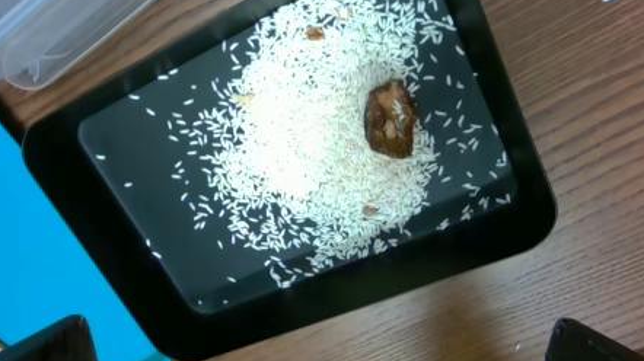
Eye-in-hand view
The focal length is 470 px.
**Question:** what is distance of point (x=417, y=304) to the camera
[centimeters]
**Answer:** 33.5 cm

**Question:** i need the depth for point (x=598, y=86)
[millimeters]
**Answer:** 267 mm

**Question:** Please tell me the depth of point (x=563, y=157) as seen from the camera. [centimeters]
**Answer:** 28.4 cm

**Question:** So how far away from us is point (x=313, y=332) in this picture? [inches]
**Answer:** 14.0 in

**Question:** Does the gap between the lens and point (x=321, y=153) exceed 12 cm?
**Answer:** yep

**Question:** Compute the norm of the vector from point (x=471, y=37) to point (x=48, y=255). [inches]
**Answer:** 13.0 in

